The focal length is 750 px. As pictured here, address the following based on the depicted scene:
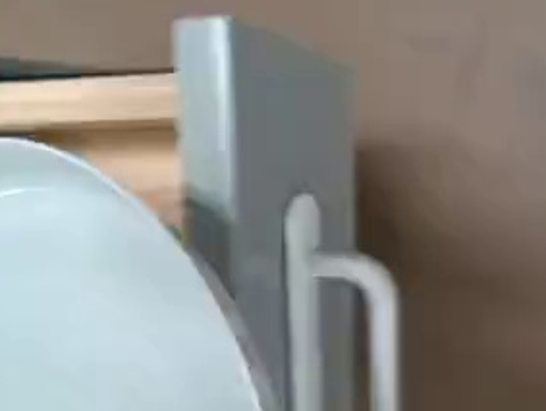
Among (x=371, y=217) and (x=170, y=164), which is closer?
(x=170, y=164)

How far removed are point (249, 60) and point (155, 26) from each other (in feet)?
1.132

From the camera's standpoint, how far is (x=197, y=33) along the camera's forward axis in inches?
8.38

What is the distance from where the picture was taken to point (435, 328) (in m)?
0.498

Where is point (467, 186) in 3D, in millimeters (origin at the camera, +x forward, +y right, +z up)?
(483, 128, 12)

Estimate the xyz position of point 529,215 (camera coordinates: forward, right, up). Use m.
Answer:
(0.470, 0.165, -0.006)

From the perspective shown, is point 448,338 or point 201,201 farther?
point 448,338

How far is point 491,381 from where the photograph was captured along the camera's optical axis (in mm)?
488

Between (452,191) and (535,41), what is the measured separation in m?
0.106

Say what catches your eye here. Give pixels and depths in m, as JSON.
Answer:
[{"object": "white handle", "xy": [384, 390], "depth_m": 0.250}]

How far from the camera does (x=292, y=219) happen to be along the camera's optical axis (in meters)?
0.252

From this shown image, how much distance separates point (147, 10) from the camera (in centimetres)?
55.1

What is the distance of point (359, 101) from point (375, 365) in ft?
0.926

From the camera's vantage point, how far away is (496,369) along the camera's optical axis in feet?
1.593

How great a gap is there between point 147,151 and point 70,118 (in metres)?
0.091

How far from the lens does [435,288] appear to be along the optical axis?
496mm

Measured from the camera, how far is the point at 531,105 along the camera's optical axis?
465 mm

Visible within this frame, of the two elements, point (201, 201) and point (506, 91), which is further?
point (506, 91)
